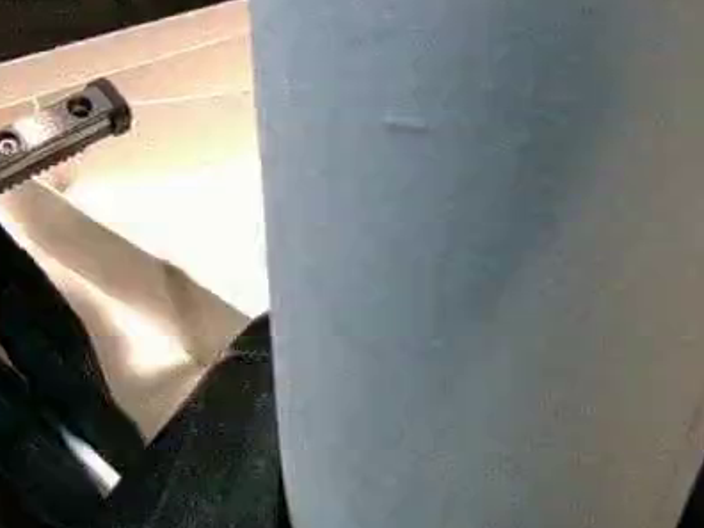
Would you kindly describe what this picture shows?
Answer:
A large, plain blue-grey surface fills most of the view, with a brightly lit pale area, a dark ridged piece and some black shapes to its left.
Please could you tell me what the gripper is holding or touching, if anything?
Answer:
I can't clearly see the gripper holding or touching anything.
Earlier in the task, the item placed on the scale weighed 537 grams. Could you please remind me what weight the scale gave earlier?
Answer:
537 grams
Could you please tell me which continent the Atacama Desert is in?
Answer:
The Atacama Desert is in South America.
What's the distance to the spot at (x=537, y=210) from the camera position? Measure in mm.
Answer:
It's about 51 mm away.
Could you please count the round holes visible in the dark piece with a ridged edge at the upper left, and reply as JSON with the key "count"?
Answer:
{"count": 2}
